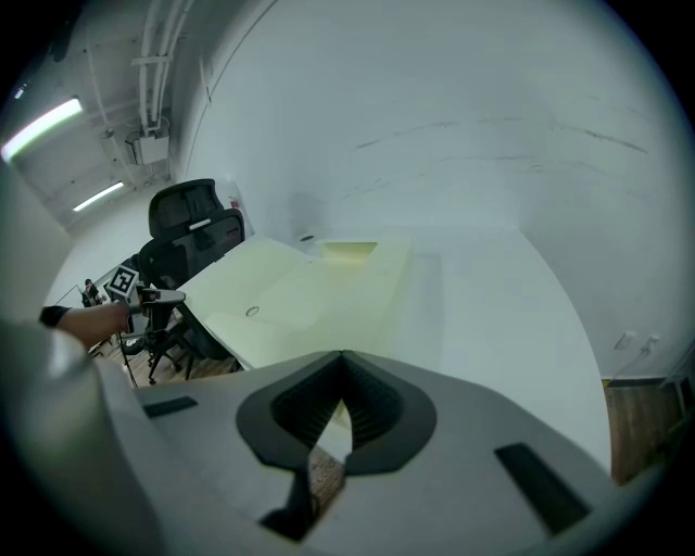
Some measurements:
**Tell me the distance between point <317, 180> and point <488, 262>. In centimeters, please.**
71.9 centimeters

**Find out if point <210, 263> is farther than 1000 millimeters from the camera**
no

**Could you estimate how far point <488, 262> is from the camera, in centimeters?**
26.9 centimeters

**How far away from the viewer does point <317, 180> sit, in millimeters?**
691 millimeters

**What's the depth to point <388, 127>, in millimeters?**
426 millimeters

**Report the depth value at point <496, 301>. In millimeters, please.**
188 millimeters

